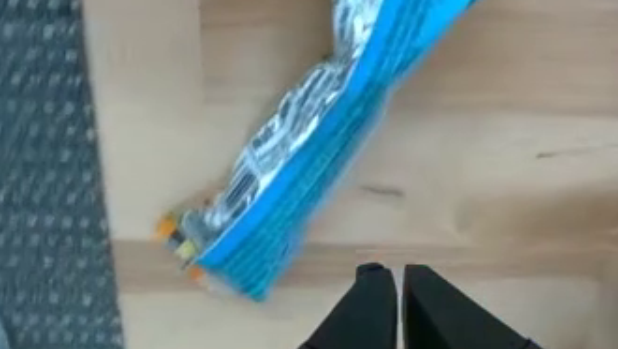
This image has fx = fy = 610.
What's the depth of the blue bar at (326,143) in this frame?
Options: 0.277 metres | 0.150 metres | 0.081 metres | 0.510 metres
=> 0.150 metres
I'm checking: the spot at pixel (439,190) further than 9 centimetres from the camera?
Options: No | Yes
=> Yes
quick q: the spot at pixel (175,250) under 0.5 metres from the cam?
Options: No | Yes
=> Yes
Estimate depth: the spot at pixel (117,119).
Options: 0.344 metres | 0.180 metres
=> 0.180 metres
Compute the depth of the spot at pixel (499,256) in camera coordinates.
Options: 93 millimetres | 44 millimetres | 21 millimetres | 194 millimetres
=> 194 millimetres
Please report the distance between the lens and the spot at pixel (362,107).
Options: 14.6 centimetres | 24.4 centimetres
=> 14.6 centimetres
